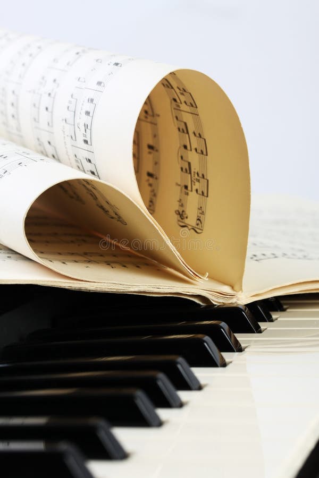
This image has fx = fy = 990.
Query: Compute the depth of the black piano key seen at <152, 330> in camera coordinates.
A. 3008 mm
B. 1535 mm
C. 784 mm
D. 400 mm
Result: D. 400 mm
